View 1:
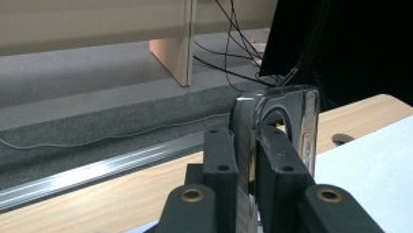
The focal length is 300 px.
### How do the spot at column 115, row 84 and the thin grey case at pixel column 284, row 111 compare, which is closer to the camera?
thin grey case at pixel column 284, row 111

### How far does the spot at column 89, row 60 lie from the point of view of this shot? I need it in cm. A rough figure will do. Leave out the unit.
204

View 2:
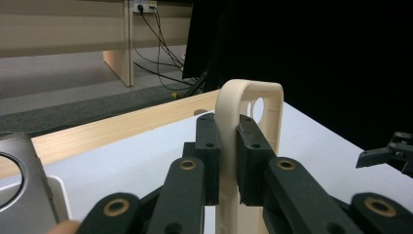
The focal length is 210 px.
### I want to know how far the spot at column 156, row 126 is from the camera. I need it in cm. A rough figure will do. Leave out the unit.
48

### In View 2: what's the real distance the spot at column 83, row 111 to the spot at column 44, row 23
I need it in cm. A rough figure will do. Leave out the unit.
56

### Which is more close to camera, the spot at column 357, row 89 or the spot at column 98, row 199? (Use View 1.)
spot at column 98, row 199

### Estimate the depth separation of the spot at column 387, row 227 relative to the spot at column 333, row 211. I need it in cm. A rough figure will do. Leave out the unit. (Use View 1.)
29

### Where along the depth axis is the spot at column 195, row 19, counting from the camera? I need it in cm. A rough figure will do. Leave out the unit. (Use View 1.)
162

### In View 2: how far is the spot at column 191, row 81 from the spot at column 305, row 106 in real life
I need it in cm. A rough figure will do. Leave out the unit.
108

